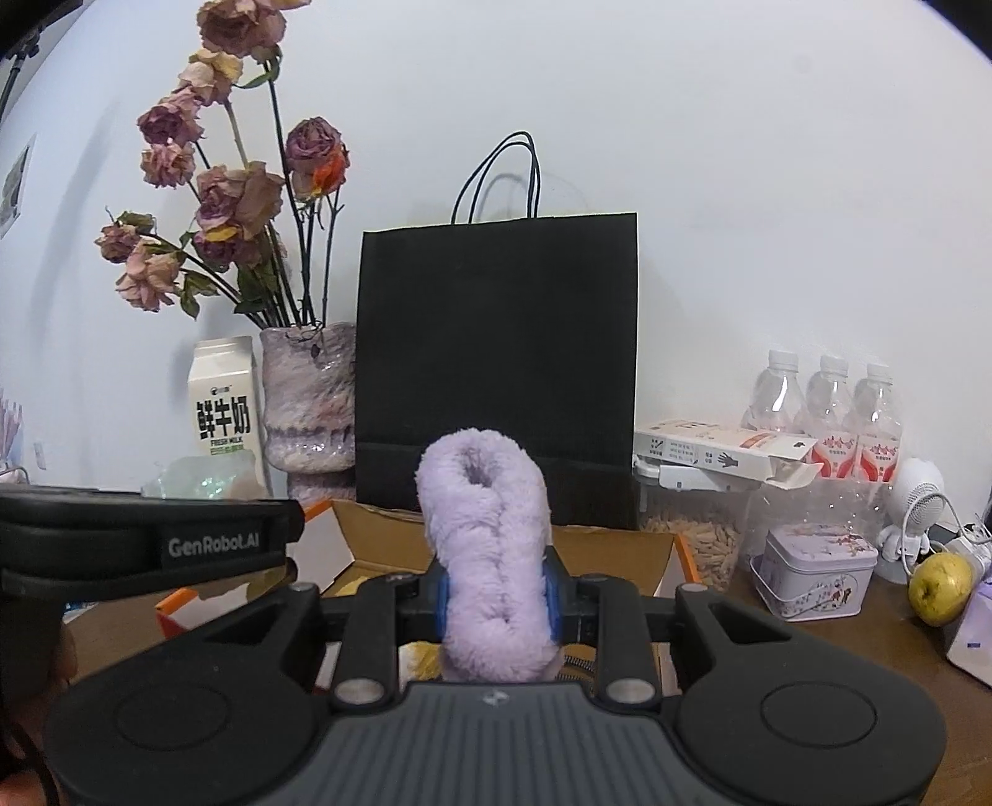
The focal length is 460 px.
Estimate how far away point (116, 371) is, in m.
0.685
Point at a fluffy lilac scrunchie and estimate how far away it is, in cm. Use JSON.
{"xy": [489, 551], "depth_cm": 11.8}
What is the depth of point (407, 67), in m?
0.427
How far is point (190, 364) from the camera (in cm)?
61.9
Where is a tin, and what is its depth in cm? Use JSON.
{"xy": [818, 576], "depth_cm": 31.5}
